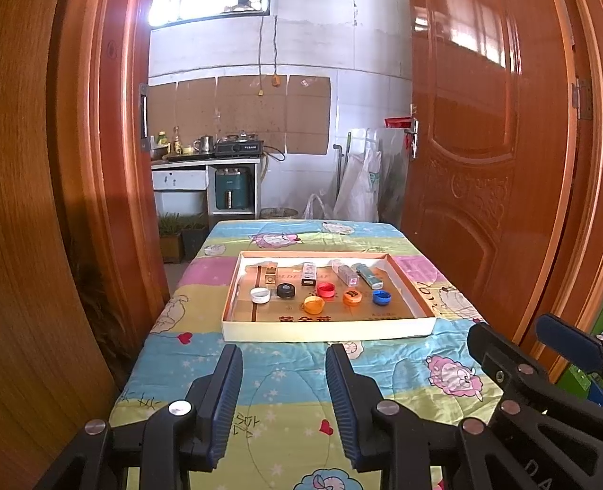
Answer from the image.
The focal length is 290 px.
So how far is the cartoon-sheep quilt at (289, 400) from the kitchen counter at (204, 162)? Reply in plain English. Going straight from the cartoon-sheep quilt at (289, 400) to the kitchen counter at (204, 162) covers 1720 millimetres.
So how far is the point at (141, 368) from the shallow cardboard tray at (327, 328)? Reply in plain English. Going straight from the point at (141, 368) to the shallow cardboard tray at (327, 328) covers 245 millimetres.
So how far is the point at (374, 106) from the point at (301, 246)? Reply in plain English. Going straight from the point at (374, 106) to the point at (301, 246) covers 1978 millimetres.
